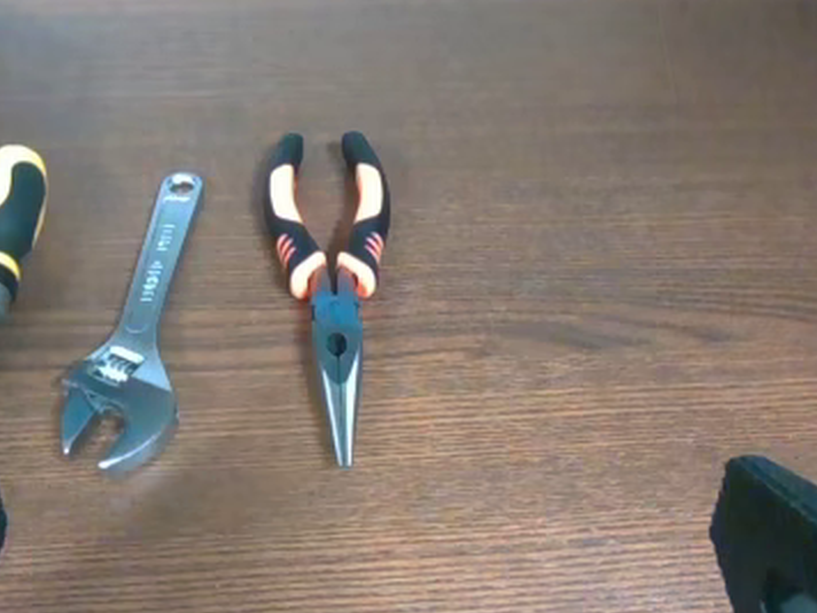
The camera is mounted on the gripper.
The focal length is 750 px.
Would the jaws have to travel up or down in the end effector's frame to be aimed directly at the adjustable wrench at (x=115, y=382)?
You'd move down.
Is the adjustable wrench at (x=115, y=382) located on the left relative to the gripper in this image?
yes
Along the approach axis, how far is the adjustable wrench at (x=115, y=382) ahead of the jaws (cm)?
Around 13.9 cm forward.
